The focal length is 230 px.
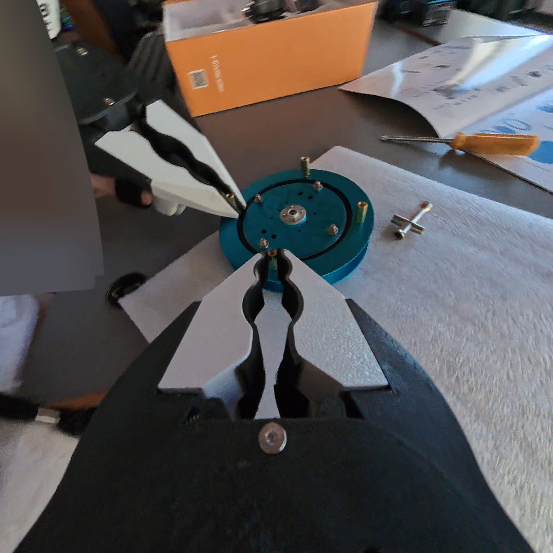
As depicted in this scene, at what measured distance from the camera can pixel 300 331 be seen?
8.1 cm

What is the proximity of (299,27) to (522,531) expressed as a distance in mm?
498

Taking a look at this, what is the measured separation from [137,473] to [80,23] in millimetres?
2901

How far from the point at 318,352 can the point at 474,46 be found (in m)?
0.577

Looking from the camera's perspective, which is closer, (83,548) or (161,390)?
(83,548)

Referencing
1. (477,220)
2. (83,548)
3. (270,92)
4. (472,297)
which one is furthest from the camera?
(270,92)

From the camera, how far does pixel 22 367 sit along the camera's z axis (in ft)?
0.573

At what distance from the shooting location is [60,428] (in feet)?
0.491

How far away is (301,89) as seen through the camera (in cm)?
37.5

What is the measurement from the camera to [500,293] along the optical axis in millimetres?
159

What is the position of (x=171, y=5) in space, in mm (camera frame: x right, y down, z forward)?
(-210, -540, 463)

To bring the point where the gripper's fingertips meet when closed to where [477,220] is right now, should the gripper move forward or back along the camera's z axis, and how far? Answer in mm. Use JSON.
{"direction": "forward", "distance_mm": 41}

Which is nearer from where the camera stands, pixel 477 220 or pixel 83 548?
pixel 83 548

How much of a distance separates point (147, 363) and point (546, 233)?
27.9 cm

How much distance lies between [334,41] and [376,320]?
0.410 meters

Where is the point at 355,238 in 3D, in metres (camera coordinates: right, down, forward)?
(0.056, -0.027, 0.164)

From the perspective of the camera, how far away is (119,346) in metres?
0.167

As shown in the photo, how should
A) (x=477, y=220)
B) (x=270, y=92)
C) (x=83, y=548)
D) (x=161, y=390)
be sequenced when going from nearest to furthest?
(x=83, y=548) < (x=161, y=390) < (x=477, y=220) < (x=270, y=92)

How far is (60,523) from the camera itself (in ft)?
0.138

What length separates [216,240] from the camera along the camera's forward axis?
213 millimetres

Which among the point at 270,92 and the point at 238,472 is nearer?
the point at 238,472

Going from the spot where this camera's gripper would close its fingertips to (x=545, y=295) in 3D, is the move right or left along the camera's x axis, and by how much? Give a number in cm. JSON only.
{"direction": "right", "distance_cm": 18.2}

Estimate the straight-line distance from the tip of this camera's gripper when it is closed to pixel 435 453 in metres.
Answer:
0.120

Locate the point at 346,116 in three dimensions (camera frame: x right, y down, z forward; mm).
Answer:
(97, -222, 322)

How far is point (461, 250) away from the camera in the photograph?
18.1 cm

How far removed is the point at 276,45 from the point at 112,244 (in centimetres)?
34.3

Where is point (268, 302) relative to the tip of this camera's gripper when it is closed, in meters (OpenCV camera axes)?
(-0.004, 0.032, 0.018)
